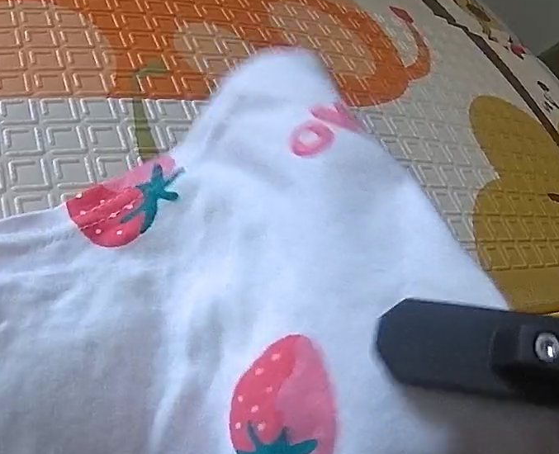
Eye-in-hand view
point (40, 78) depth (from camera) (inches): 10
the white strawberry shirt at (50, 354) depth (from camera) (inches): 6
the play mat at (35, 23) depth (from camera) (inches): 11
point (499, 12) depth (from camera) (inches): 65
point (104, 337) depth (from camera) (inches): 6
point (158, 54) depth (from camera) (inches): 11
